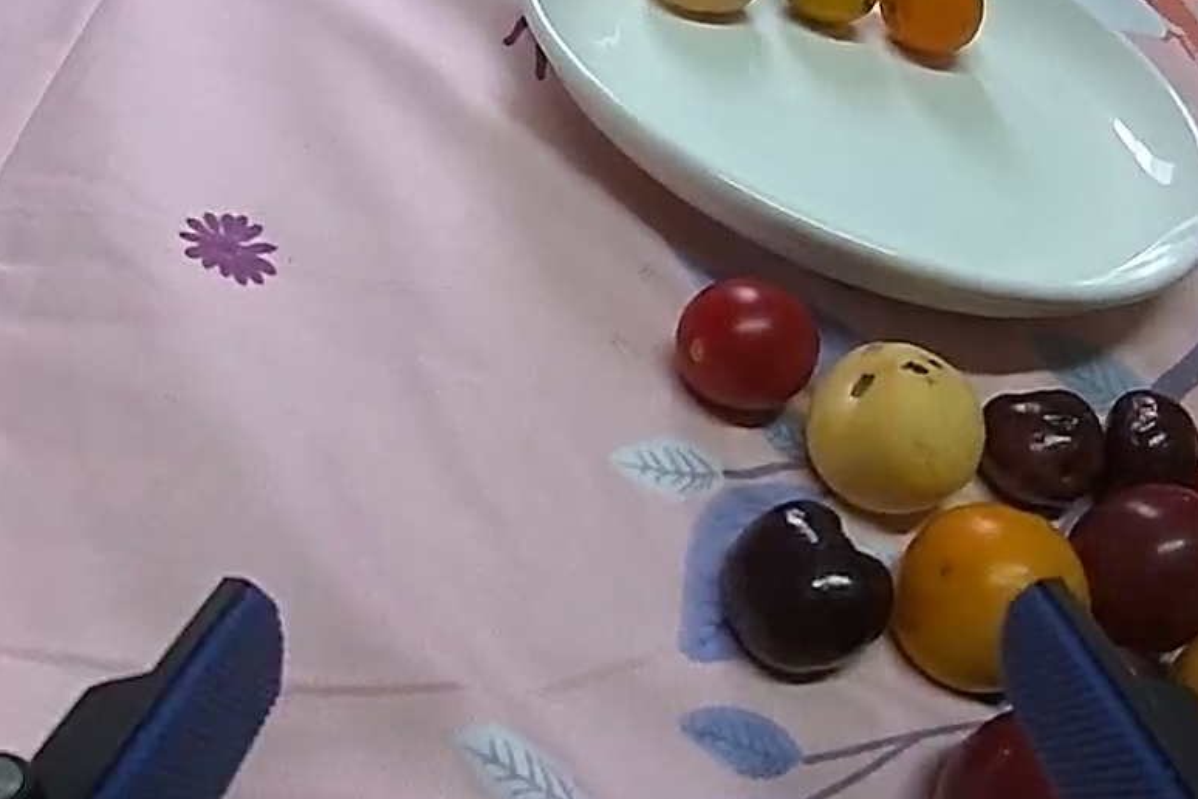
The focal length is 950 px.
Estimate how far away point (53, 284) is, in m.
0.200
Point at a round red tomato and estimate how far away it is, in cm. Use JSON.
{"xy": [745, 347], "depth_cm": 20.6}
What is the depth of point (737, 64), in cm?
31.8
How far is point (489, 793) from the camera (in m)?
0.148
